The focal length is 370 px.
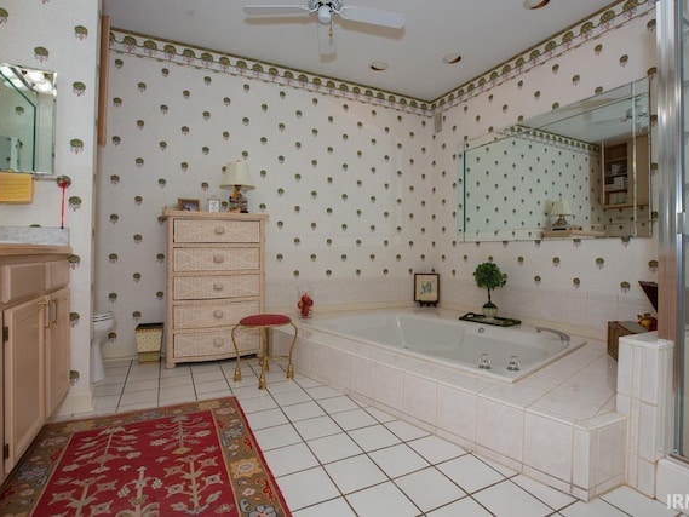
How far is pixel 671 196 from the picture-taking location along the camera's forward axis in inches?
58.3

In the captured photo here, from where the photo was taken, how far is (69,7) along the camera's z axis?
2.08m

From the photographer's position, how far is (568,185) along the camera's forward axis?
293 cm

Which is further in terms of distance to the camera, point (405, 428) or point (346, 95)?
point (346, 95)

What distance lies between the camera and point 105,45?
2402 millimetres

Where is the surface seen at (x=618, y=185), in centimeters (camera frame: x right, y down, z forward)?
(192, -51, 261)

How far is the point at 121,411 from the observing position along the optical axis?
214cm

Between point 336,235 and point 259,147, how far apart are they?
3.79ft

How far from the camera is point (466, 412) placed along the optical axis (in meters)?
1.78

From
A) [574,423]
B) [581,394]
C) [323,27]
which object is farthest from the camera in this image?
[323,27]

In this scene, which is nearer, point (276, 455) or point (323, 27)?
point (276, 455)

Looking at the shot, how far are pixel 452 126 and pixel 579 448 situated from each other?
343 centimetres

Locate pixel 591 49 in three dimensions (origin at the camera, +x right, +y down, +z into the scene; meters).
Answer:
(1.85, -1.57, 2.79)

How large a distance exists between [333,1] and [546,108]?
76.5 inches

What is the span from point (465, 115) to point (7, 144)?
12.3 ft

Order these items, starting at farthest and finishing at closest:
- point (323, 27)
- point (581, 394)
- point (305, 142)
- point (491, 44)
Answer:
point (305, 142)
point (491, 44)
point (323, 27)
point (581, 394)

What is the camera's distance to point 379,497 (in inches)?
56.4

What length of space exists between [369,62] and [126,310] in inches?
123

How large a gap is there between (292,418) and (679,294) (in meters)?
1.89

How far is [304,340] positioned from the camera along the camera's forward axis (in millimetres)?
2805

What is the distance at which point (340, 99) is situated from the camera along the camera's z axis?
3.88 meters

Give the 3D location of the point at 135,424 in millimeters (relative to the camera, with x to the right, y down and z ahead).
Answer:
(-1145, 906, 1982)

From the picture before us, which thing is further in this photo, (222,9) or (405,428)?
(222,9)
